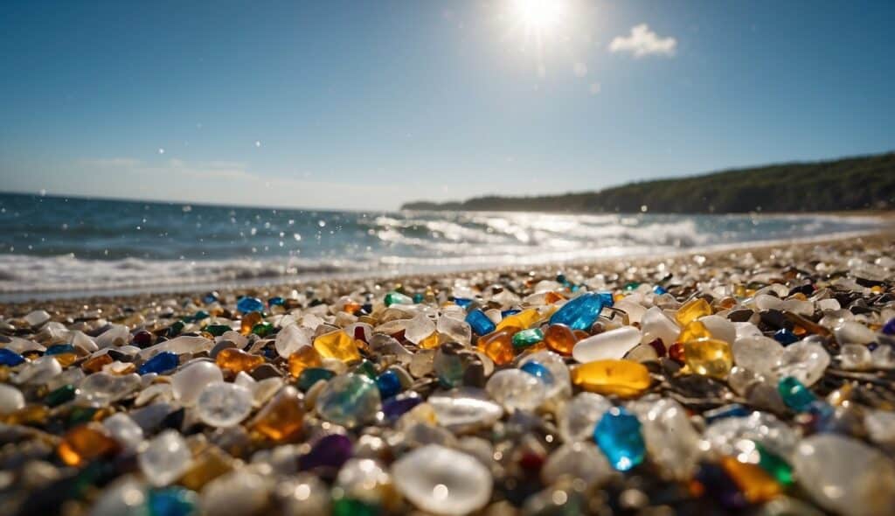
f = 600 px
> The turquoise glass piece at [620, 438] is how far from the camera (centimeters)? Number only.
14.9
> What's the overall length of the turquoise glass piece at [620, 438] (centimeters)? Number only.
1.6
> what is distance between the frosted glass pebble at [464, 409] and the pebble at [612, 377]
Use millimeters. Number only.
51
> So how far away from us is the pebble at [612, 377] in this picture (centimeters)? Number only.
19.0
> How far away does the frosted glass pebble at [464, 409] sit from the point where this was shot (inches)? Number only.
6.8
